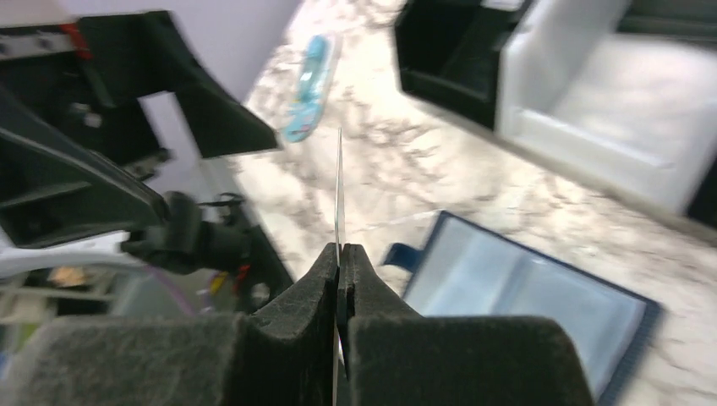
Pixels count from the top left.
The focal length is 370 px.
Prompt: Which is at less depth: the spot at [574, 232] or the spot at [363, 331]?
Response: the spot at [363, 331]

Prompt: Is the distance from the camera to the spot at [472, 97] greater than the distance to the spot at [314, 41]? Reply YES or NO.
Response: NO

Prompt: How far does the camera sit from the spot at [172, 84]?
Response: approx. 24.3 centimeters

Prompt: How far does the camera sit from the spot at [501, 144]?
Response: approx. 30.4 centimeters

Prompt: What distance separates the spot at [661, 169] from the camera?
Response: approx. 19.1 centimeters

